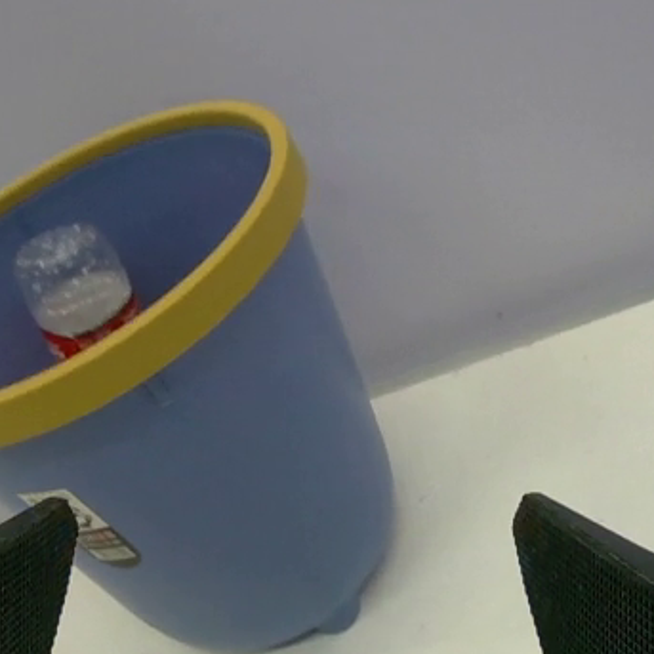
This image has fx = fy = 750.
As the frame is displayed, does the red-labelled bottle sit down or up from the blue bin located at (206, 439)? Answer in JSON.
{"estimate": "up"}

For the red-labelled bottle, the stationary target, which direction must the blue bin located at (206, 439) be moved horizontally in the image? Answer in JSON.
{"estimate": "left"}

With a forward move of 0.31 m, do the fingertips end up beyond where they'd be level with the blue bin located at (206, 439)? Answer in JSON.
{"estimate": true}

